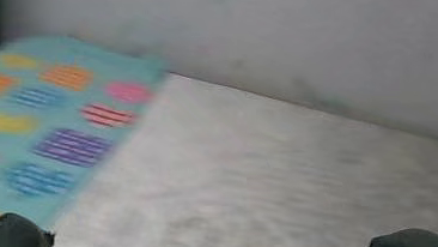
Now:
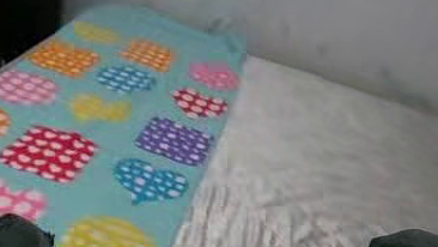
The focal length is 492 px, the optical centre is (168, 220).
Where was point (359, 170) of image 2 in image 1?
[256, 166]
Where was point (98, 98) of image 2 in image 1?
[5, 115]
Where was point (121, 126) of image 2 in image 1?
[23, 137]
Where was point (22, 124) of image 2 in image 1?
out of view
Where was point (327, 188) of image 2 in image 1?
[218, 182]
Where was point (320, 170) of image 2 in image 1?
[215, 167]
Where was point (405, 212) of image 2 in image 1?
[293, 199]
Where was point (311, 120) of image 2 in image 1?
[219, 125]
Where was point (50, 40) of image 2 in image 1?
out of view
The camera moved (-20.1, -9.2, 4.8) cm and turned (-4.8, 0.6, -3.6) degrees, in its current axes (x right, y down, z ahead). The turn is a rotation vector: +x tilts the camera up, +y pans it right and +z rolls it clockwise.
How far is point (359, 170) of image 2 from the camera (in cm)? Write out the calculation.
Same point in image 1: (256, 166)
Lens distortion: small
Without the rotation = (256, 166) rotated by (4.8, -0.6, 3.6) degrees = (256, 130)
Parallax in x = 256 − 359 = -103 px
Pixels from centre = 256 − 168 = 88 px
Depth = (focal length × move right − pixels from centre × move ahead) / parallax = (492 × (-20.1) − 88 × 4.8) / (-103) = (-9889.2 − 422.4) / (-103) = -10311.6 / (-103) = 100.1 cm
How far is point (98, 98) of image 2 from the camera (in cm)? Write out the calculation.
Same point in image 1: (5, 115)
Lens distortion: small
Without the rotation = (5, 115) rotated by (4.8, -0.6, 3.6) degrees = (4, 60)
Parallax in x = 4 − 98 = -94 px
Pixels from centre = 4 − 168 = -164 px
Depth = (focal length × move right − pixels from centre × move ahead) / parallax = (492 × (-20.1) − (-164) × 4.8) / (-94) = (-9889.2 − (-787.2)) / (-94) = -9102 / (-94) = 96.8 cm
